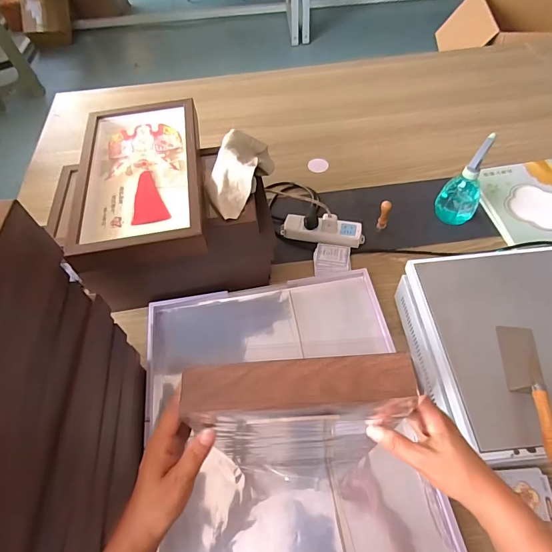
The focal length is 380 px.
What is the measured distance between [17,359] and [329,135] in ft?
3.18

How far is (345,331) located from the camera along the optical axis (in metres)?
0.71

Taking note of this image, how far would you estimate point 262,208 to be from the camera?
2.216 ft

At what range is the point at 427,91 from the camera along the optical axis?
121.0 cm

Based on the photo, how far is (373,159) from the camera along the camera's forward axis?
3.288 feet

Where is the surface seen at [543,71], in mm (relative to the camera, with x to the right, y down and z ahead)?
(820, -628, 1151)

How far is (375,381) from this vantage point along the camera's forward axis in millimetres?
317

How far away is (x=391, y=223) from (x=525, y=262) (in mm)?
320

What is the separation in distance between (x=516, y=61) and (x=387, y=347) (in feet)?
3.69

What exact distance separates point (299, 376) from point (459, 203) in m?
0.67

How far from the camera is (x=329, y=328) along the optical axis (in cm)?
71.9

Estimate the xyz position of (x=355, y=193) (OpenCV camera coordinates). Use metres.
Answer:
(0.192, -0.202, 0.914)

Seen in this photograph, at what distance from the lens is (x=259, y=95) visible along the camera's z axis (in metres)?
1.28

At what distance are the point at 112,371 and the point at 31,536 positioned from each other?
0.22 meters

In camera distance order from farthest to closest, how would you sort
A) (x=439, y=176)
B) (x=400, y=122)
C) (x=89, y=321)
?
(x=400, y=122)
(x=439, y=176)
(x=89, y=321)

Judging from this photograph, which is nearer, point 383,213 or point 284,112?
point 383,213

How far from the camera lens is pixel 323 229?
826 mm

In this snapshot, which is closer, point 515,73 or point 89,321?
point 89,321

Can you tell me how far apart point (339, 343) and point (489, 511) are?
387 mm

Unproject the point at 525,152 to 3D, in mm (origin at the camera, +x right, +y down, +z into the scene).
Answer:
(668, -331, 1006)

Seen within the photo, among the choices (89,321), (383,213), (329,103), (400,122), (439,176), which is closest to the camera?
(89,321)

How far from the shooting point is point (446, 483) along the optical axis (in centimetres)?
34.2

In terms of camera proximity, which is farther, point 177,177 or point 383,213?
point 383,213
